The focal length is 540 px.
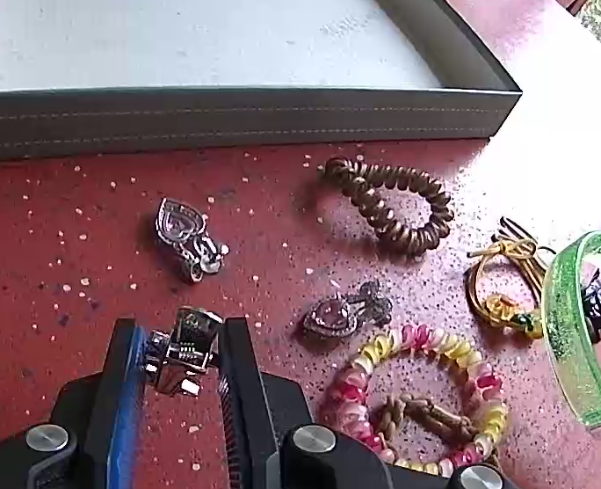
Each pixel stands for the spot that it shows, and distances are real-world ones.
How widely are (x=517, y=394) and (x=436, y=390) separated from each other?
0.04 m

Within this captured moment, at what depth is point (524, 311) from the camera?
0.24 m

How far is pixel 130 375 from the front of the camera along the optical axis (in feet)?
0.30

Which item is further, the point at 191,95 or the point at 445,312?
the point at 445,312

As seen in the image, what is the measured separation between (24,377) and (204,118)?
0.395 feet

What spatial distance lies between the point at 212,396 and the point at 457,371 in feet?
0.33

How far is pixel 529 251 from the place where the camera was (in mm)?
258

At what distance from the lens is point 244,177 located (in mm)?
226

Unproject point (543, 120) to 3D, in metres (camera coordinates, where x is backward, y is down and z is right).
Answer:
(-0.353, -0.081, 0.176)

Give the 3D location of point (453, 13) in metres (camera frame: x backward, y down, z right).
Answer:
(-0.320, -0.144, 0.105)

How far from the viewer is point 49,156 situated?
0.641 ft

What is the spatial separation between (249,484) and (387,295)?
151 millimetres

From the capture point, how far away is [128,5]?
26.5 centimetres

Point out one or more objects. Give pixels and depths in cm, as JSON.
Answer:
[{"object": "silver clip", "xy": [186, 351], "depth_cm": 12.0}]

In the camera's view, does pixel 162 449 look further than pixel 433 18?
No

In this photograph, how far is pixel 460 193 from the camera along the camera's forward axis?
0.27 m

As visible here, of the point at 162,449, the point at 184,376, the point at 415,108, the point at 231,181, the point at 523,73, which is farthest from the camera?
the point at 523,73

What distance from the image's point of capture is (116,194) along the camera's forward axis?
0.654 ft
